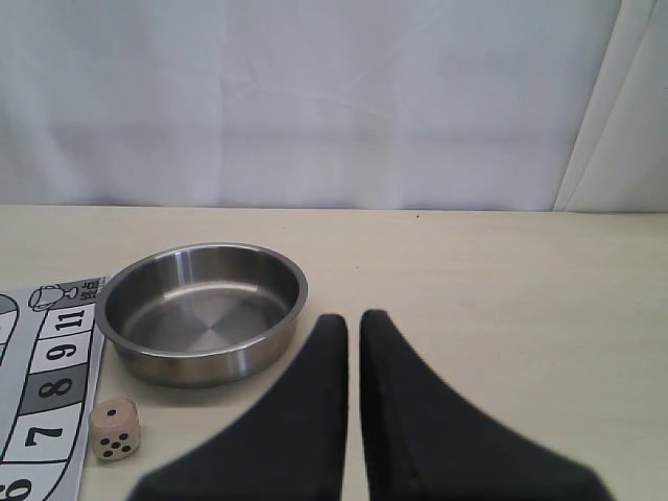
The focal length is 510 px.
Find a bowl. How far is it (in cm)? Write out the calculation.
Location: (198, 366)
Edges: (97, 320), (299, 311)
Size in pixels = sqrt((299 - 97)**2 + (320 - 311)**2) = 202 px
Actual size ~ 16.2 cm
Depth = focal length * actual size / size in pixels = 510 * 16.2 / 202 = 40.9 cm
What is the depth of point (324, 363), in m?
0.090
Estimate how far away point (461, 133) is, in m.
0.685
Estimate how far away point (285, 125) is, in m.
0.677
